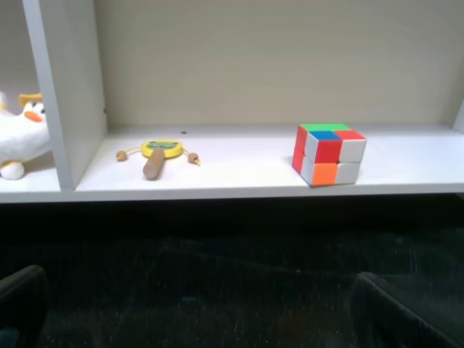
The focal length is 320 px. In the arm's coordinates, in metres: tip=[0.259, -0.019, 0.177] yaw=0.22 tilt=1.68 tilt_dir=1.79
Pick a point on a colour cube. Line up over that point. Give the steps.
Colour cube: pixel (329, 150)
Where the gripper would land: below the picture
Error right in the picture ≈ 0.106 m
Error up in the picture ≈ 0.209 m
Picture right, in the arm's axes = (cos(yaw), sin(yaw)) = (cos(0.22), sin(0.22)) = (0.976, 0.218)
Picture up, in the arm's axes = (-sin(yaw), cos(yaw)) = (-0.218, 0.976)
Move = error right · picture right + error up · picture up = 0.106 · (0.976, 0.218) + 0.209 · (-0.218, 0.976) = (0.058, 0.227) m
New position = tip + move = (0.259, -0.019) + (0.058, 0.227) = (0.317, 0.208) m
Length of the move = √(0.058² + 0.227²) = 0.234 m
Already lined up (within 0.02 m)? 0.234 ≥ 0.02, so no
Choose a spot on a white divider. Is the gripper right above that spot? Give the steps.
White divider: pixel (60, 18)
Where the gripper would land: below the picture
Error right in the picture ≈ -0.144 m
Error up in the picture ≈ 0.238 m
Picture right, in the arm's axes = (cos(yaw), sin(yaw)) = (cos(0.22), sin(0.22)) = (0.976, 0.218)
Picture up, in the arm's axes = (-sin(yaw), cos(yaw)) = (-0.218, 0.976)
Move = error right · picture right + error up · picture up = -0.144 · (0.976, 0.218) + 0.238 · (-0.218, 0.976) = (-0.192, 0.201) m
New position = tip + move = (0.259, -0.019) + (-0.192, 0.201) = (0.067, 0.182) m
Length of the move = √((-0.192)² + 0.201²) = 0.278 m
Lined up (within 0.02 m)? 0.278 ≥ 0.02, so no
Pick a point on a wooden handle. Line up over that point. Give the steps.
Wooden handle: pixel (153, 167)
Where the gripper would land: below the picture
Error right in the picture ≈ -0.067 m
Error up in the picture ≈ 0.223 m
Picture right, in the arm's axes = (cos(yaw), sin(yaw)) = (cos(0.22), sin(0.22)) = (0.976, 0.218)
Picture up, in the arm's axes = (-sin(yaw), cos(yaw)) = (-0.218, 0.976)
Move = error right · picture right + error up · picture up = -0.067 · (0.976, 0.218) + 0.223 · (-0.218, 0.976) = (-0.114, 0.203) m
New position = tip + move = (0.259, -0.019) + (-0.114, 0.203) = (0.145, 0.184) m
Length of the move = √((-0.114)² + 0.203²) = 0.233 m
Already lined up (within 0.02 m)? 0.233 ≥ 0.02, so no
